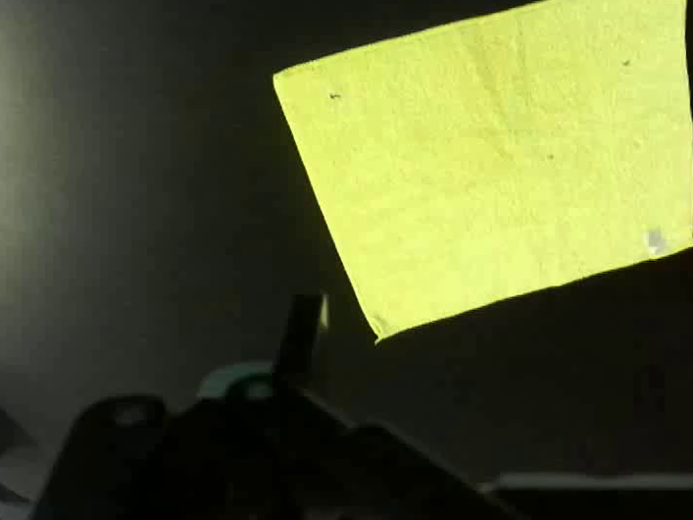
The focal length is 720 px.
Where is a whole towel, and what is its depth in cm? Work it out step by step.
Position in the image: (509, 158)
Edges: (320, 208), (689, 100)
Apparent size = √((689 − 320)² + (208 − 100)²) = 384 px
Real size ≈ 33.7 cm
Depth = focal length × real size ÷ apparent size = 720 × 33.7 ÷ 384 = 63.2 cm
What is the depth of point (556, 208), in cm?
67.3
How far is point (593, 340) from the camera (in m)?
0.775
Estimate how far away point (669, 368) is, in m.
0.813
